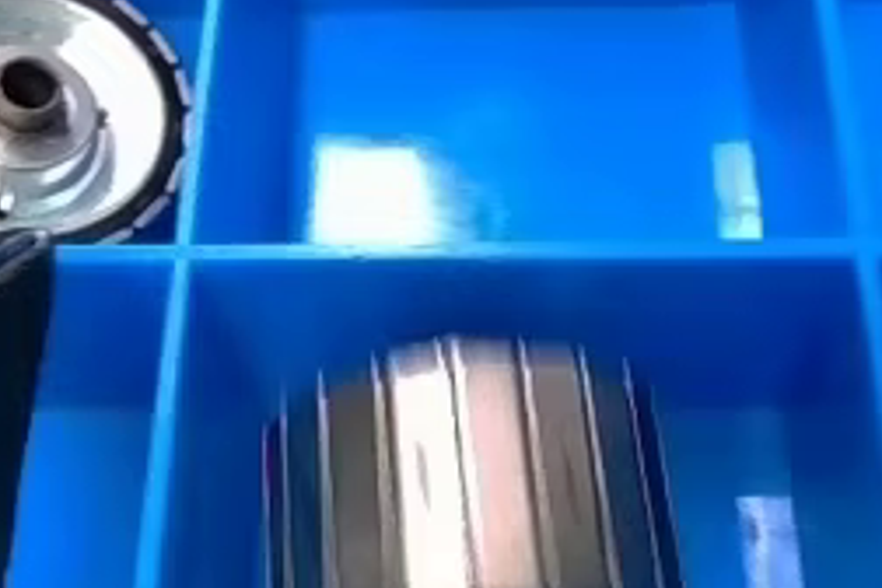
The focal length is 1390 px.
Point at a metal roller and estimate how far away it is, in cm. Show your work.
Pixel: (463, 498)
Edge pixels: (267, 527), (666, 508)
Size in the image = √((666 - 267)² + (527 - 508)²) = 399 px
Actual size ≈ 3.3 cm
Distance from the camera = focal length × actual size / size in the image = 1390 × 3.3 / 399 = 11.5 cm
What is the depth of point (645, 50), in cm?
15.6
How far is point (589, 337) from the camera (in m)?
0.121
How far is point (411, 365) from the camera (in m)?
0.115
